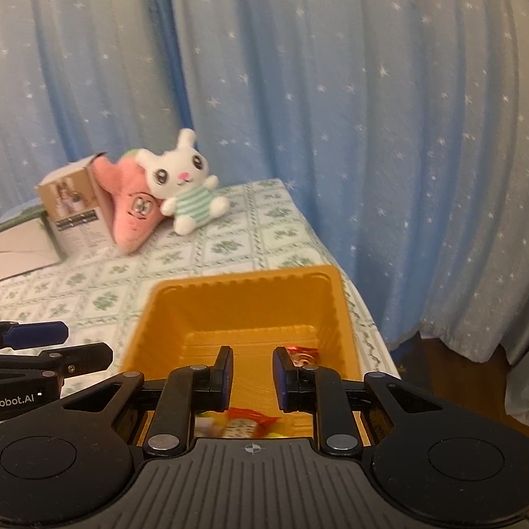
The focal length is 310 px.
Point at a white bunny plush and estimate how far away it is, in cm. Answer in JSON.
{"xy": [179, 180], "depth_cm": 51.7}
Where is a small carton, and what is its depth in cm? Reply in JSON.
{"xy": [77, 206], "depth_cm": 54.2}
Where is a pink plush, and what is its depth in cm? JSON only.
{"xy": [138, 215], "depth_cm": 55.7}
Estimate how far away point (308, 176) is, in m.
0.761
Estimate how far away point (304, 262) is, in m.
0.432
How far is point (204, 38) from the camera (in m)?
0.506
